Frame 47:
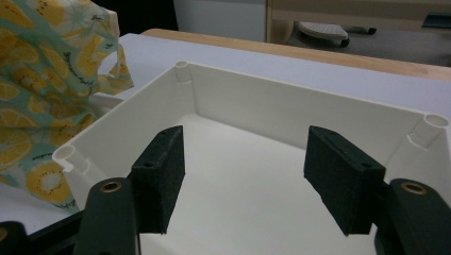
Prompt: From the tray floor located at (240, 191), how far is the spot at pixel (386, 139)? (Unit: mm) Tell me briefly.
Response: Just about 157 mm.

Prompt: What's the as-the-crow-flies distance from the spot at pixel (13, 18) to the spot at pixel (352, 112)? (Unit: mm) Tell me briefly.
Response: Roughly 310 mm in a straight line.

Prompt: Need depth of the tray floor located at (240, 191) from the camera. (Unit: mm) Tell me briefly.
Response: 247 mm from the camera.

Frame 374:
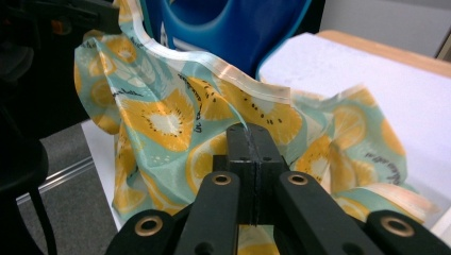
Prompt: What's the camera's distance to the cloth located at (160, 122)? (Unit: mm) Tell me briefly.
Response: Somewhere near 144 mm.

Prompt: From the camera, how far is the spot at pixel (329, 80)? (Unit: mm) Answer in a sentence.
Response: I'd estimate 381 mm.

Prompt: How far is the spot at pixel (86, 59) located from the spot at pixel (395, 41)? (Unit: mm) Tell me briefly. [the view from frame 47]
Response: ~2157 mm

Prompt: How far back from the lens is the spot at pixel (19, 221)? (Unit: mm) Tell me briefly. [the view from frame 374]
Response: Somewhere near 289 mm.

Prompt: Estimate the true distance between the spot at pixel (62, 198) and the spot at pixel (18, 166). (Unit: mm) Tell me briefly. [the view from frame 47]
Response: About 49 mm, straight-line.

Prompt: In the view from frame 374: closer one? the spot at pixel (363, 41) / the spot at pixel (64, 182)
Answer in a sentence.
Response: The spot at pixel (363, 41) is closest.

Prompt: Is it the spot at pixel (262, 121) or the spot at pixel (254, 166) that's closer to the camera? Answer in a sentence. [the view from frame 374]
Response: It's the spot at pixel (254, 166).

